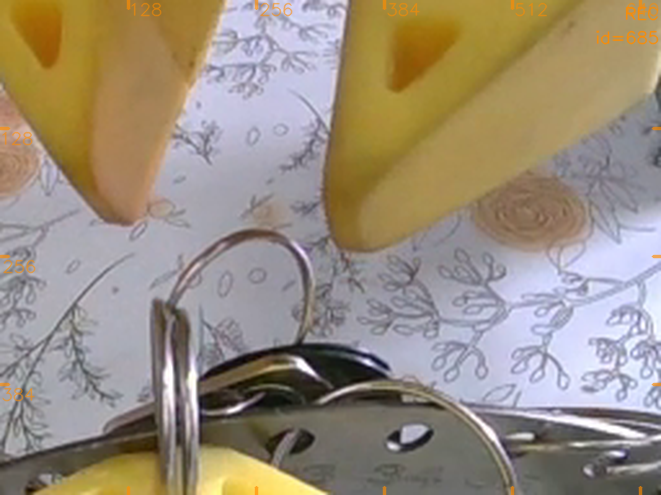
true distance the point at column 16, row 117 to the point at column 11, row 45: 0.342 m
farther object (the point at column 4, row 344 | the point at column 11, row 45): The point at column 4, row 344
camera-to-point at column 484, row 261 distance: 0.352 m
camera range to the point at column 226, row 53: 0.438 m
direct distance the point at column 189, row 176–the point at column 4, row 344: 0.099 m
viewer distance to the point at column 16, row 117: 0.406 m
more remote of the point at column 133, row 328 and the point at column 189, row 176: The point at column 189, row 176
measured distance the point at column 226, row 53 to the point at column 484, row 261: 0.157 m
